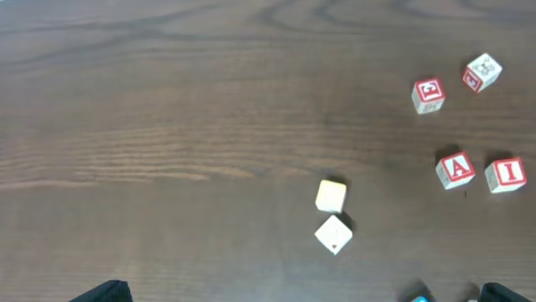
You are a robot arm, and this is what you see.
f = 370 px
Input: If this photo were flipped vertically, would the red-bordered cube at pixel column 428, row 94 appear on the right or left side of the gripper?
Output: Right
Input: Which way, leftward or rightward in the camera's view, must the red-bordered cube at pixel column 428, row 94 be slid to knock into the plain pale block at pixel column 332, row 191?
Output: Leftward
